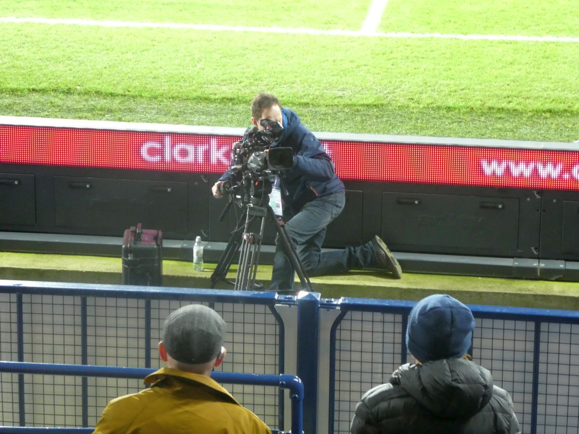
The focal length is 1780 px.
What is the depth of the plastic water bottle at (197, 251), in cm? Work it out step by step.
Edge pixels: (198, 235), (198, 271)
Actual size ~ 33.7 cm
Size in the image = 271 - 235 = 36 px
Distance = focal length * actual size / size in the image = 1780 * 33.7 / 36 = 1666.3 cm
